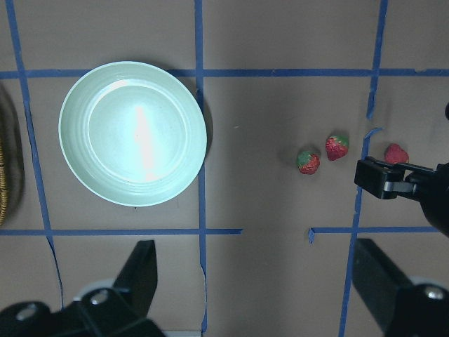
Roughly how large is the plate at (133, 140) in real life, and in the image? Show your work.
True size ~ 19.5 cm
Edge pixels: (59, 134), (205, 134)
Apparent size = 205 - 59 = 146 px
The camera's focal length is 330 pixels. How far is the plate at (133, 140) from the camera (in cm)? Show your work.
Distance from the camera = focal length * true size / apparent size = 330 * 19.5 / 146 = 44.1 cm
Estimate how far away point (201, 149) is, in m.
0.451
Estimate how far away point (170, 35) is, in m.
0.428
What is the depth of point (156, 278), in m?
0.146
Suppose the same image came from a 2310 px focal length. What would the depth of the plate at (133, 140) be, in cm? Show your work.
Distance from the camera = focal length * true size / apparent size = 2310 * 19.5 / 146 = 308.5 cm
